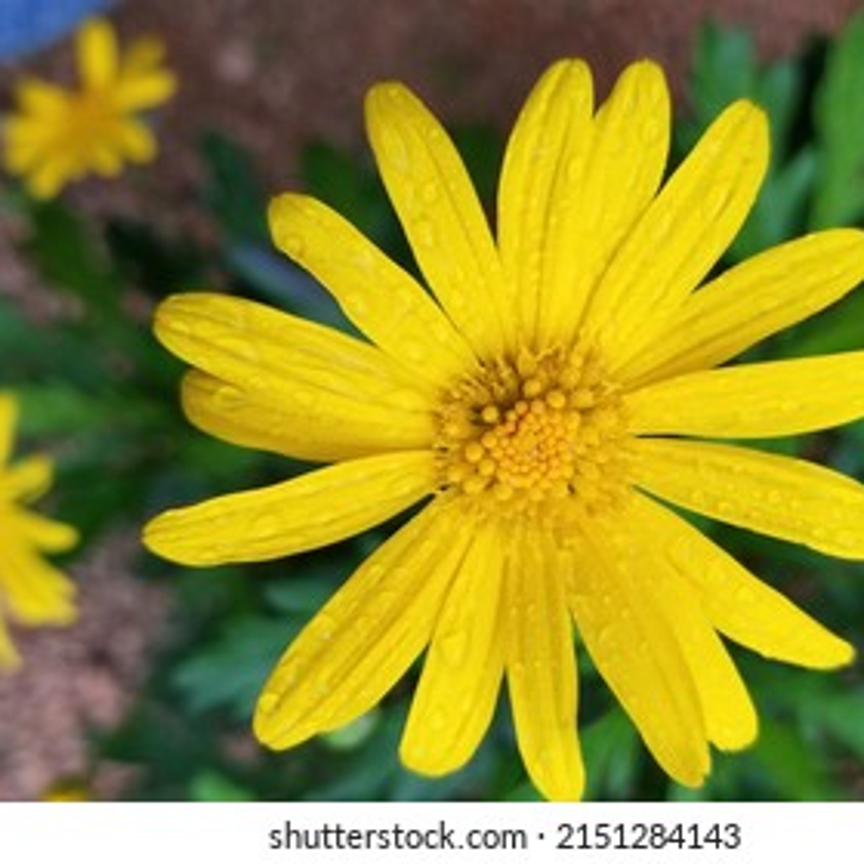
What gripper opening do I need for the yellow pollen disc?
0.014 m
